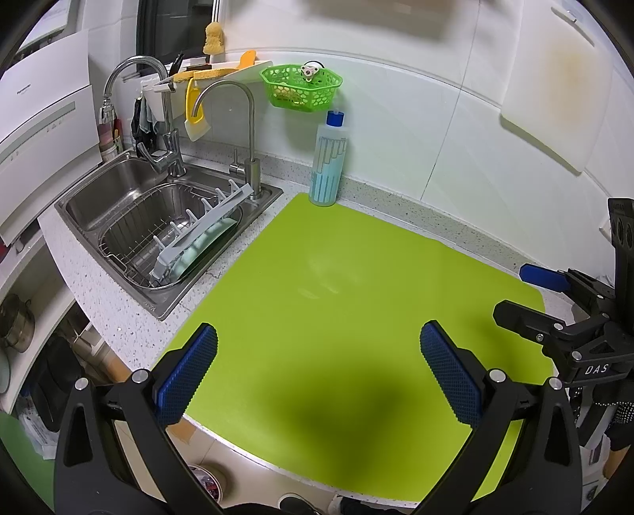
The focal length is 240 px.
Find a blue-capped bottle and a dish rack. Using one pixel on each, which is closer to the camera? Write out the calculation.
Blue-capped bottle: pixel (329, 163), depth ≈ 46.2 cm
Dish rack: pixel (193, 231), depth ≈ 32.1 cm
Comparison: 32.1 < 46.2
Answer: dish rack
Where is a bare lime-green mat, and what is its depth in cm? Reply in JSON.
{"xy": [337, 301], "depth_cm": 37.5}
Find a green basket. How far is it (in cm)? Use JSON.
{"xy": [301, 91], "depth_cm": 35.0}
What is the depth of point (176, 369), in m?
0.07
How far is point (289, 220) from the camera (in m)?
0.49
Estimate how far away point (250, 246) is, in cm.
43.3
